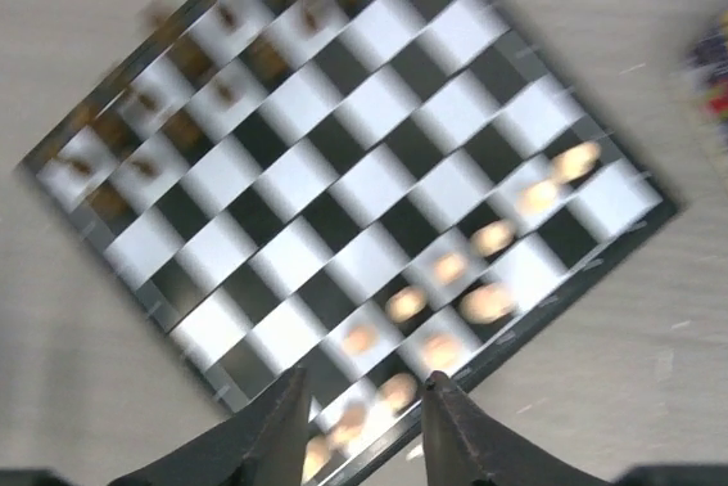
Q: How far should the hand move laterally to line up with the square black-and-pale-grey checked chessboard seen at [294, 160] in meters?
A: left: 0.042
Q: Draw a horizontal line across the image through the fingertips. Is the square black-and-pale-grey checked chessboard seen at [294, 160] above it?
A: yes
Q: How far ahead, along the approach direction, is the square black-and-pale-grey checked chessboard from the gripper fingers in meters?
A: 0.194
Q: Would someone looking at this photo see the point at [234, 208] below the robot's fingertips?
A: no
